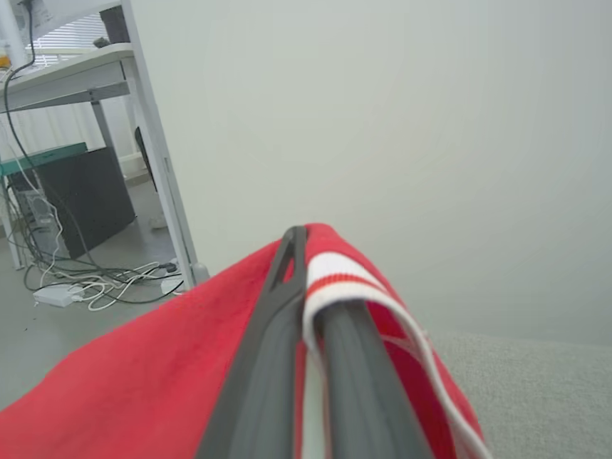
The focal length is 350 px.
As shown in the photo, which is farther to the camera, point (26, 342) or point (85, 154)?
point (85, 154)

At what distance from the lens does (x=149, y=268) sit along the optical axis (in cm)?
124.5

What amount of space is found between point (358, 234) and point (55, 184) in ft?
4.181

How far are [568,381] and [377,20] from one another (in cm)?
50.2

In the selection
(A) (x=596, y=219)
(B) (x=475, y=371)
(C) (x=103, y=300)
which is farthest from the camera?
(C) (x=103, y=300)

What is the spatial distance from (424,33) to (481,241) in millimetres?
338

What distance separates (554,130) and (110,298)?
1218mm

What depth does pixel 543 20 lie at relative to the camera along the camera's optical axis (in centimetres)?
42.0

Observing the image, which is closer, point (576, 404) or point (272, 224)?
point (576, 404)

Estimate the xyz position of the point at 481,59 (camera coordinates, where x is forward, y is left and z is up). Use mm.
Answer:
(466, -247, 239)

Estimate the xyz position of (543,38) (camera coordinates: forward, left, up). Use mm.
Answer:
(428, -315, 253)

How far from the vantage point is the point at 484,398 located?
275 millimetres

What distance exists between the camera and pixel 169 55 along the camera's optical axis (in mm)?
657

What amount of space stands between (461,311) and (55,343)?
1.035 m

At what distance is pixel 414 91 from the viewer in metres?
0.517

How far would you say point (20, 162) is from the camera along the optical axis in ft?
3.940

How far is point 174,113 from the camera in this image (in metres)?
0.707

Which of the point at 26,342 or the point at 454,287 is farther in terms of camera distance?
the point at 26,342

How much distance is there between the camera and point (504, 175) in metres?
0.511

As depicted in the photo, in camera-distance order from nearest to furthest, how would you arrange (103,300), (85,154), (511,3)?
(511,3) < (103,300) < (85,154)

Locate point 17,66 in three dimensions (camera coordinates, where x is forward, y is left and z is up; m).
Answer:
(0.915, 0.783, 0.441)

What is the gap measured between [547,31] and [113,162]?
168.8cm

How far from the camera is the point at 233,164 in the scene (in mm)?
703
